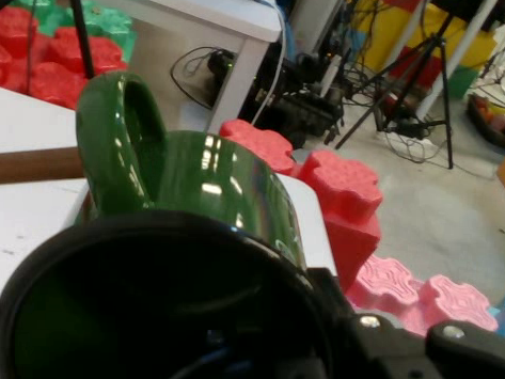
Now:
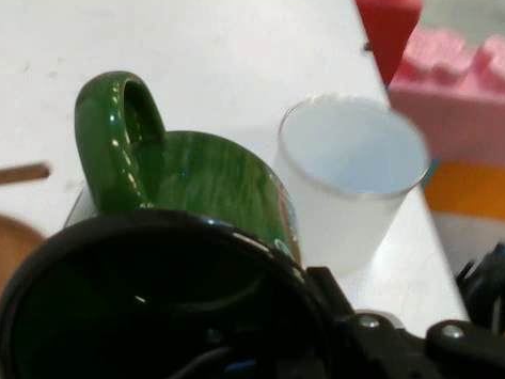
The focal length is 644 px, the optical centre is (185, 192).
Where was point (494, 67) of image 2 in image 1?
[438, 308]
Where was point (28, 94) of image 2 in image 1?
out of view
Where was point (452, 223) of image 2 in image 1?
out of view
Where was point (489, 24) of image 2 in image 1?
[422, 251]
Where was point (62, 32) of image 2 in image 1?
[29, 201]
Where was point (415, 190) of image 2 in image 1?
out of view
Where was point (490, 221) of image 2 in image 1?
out of view
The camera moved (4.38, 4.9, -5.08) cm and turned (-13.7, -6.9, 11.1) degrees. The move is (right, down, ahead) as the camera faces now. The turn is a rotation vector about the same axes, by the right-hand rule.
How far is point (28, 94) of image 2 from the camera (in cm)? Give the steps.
In image 1: out of view, so can't triangulate
Estimated depth ≈ 61.4 cm
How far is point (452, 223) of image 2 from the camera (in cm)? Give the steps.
In image 1: out of view, so can't triangulate
Estimated depth ≈ 141.9 cm
